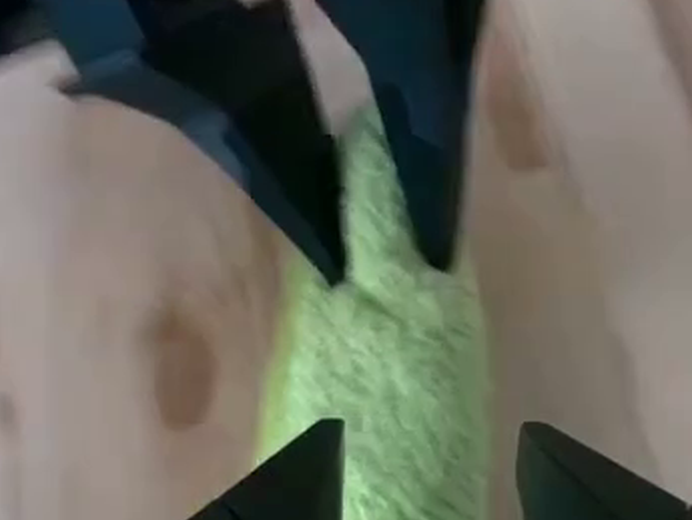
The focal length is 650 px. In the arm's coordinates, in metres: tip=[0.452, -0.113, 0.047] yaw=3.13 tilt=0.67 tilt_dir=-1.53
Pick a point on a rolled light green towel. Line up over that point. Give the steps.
Rolled light green towel: pixel (376, 404)
Where the gripper would land: (440, 468)
Error right in the picture: about -0.012 m
Error up in the picture: about 0.013 m
Picture right, in the arm's axes = (cos(yaw), sin(yaw)) = (cos(3.13), sin(3.13)) = (-1.000, 0.012)
Picture up, in the arm's axes = (-sin(yaw), cos(yaw)) = (-0.012, -1.000)
Move = error right * picture right + error up * picture up = -0.012 * (-1.000, 0.012) + 0.013 * (-0.012, -1.000) = (0.012, -0.013) m
Target = tip + move = (0.452, -0.113) + (0.012, -0.013) = (0.464, -0.126) m
Distance to move = sqrt(0.012^2 + (-0.013)^2) = 0.018 m
Lined up before moving (within 0.02 m)? 0.018 < 0.02, so yes
